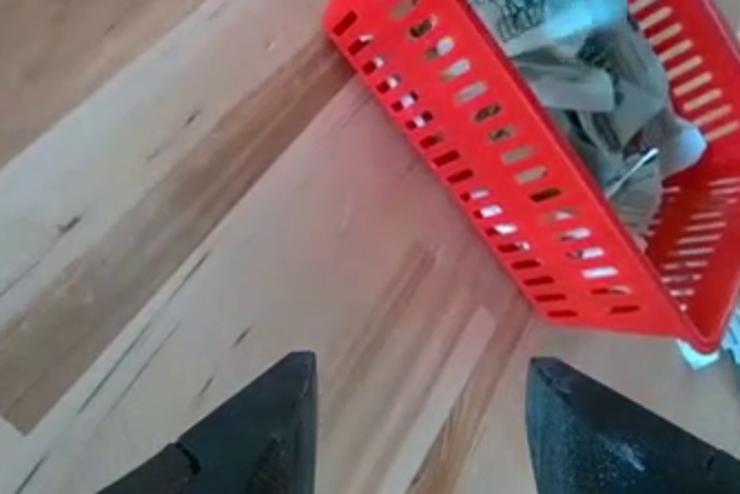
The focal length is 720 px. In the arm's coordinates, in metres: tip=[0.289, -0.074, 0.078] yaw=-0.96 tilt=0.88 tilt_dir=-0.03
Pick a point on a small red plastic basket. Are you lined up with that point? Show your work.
Small red plastic basket: pixel (605, 278)
Going straight down, the gripper lands at: (211, 436)
Offset right in the image ≈ 0.100 m
Offset up in the image ≈ 0.046 m
Image right, in the arm's axes = (cos(yaw), sin(yaw)) = (cos(-0.96), sin(-0.96)) = (0.574, -0.819)
Image up, in the arm's axes = (-sin(yaw), cos(yaw)) = (0.819, 0.574)
Move = offset right · image right + offset up · image up = 0.100 · (0.574, -0.819) + 0.046 · (0.819, 0.574) = (0.095, -0.055) m
New position = tip + move = (0.289, -0.074) + (0.095, -0.055) = (0.384, -0.129) m
Distance to move = √(0.095² + (-0.055)²) = 0.110 m
Lined up (within 0.02 m)? 0.110 ≥ 0.02, so no
